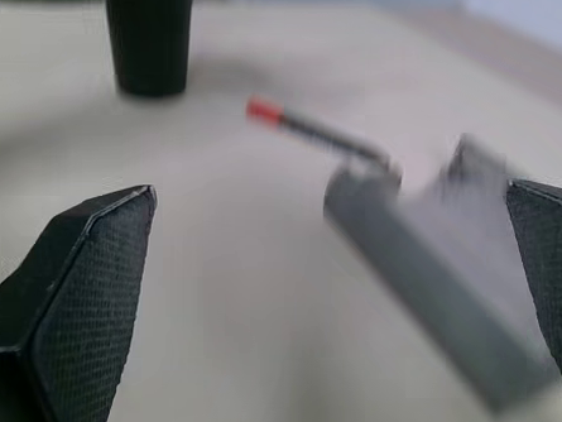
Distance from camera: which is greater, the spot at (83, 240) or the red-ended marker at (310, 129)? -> the red-ended marker at (310, 129)
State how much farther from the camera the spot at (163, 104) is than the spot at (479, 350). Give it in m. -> 0.182 metres
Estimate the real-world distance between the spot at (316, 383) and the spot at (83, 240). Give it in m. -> 0.162 metres
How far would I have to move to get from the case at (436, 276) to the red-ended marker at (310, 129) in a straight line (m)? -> 0.175 metres
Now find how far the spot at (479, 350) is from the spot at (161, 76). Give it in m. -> 0.304 metres
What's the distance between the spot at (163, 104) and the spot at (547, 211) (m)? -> 0.362 metres
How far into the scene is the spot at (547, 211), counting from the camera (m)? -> 0.085 metres
